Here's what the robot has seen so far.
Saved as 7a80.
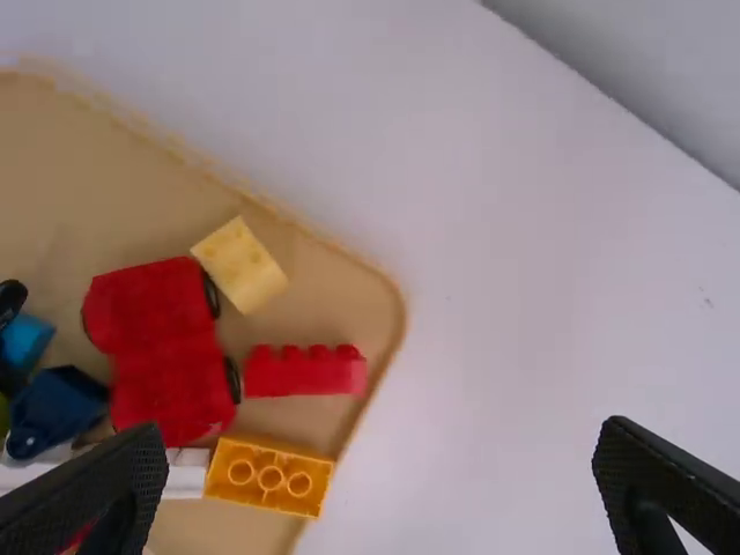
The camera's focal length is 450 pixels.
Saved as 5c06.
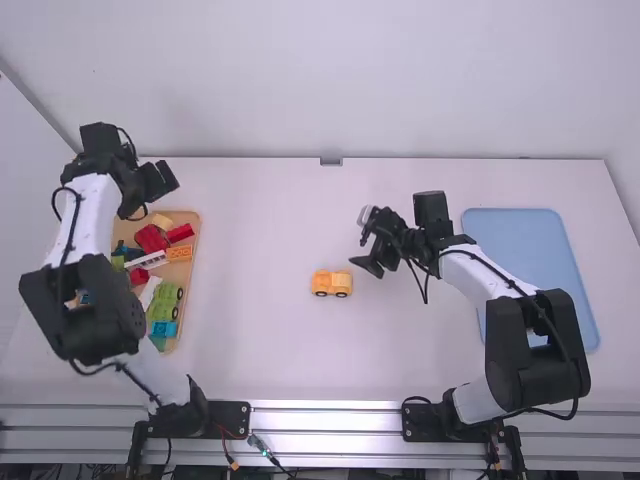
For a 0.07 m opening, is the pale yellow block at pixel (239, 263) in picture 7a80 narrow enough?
Yes.
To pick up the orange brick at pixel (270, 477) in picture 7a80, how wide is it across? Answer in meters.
0.034 m.
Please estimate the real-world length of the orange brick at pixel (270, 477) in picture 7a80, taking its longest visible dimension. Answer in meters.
0.065 m.
